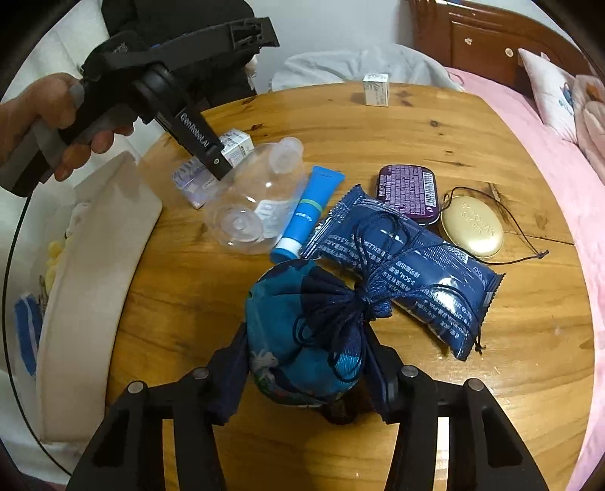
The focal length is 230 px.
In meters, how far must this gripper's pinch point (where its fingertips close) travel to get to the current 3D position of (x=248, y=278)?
0.056

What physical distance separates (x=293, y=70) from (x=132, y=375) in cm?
76.7

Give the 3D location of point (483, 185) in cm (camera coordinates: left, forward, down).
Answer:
(-15.3, 14.9, -6.3)

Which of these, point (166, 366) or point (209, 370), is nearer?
point (209, 370)

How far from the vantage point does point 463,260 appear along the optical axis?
0.110 meters

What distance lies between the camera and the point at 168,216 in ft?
0.733

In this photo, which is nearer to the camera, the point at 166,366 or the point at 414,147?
the point at 166,366

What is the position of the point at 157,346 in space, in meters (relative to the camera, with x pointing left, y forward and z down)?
(0.120, 0.150, 0.071)

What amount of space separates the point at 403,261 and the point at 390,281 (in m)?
0.012

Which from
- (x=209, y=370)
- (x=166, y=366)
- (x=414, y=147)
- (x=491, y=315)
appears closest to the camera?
(x=209, y=370)

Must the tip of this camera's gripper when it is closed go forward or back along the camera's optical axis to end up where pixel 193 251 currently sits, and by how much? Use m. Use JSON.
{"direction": "forward", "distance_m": 0.058}

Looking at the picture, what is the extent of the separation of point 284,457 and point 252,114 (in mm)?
396

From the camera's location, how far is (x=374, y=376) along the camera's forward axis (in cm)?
8.2

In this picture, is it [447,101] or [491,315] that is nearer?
[491,315]

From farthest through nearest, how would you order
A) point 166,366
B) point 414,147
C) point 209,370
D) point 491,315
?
point 414,147
point 166,366
point 491,315
point 209,370

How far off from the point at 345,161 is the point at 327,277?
0.133 m

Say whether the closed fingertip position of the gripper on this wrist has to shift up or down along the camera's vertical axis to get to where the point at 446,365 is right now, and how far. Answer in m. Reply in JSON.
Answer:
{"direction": "down", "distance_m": 0.024}

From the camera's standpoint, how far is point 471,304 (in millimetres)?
100

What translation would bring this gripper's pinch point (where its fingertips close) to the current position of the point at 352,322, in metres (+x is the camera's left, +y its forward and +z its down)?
(-0.019, -0.034, -0.009)

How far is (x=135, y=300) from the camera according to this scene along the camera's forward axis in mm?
178

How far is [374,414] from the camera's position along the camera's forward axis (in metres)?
0.101

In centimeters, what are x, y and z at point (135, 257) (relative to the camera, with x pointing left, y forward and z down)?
(17.5, 19.1, -0.2)

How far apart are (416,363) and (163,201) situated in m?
0.303

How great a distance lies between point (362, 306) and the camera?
101mm

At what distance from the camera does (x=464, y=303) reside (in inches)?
3.94

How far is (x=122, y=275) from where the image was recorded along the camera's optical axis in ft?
0.570

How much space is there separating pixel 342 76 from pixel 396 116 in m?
0.402
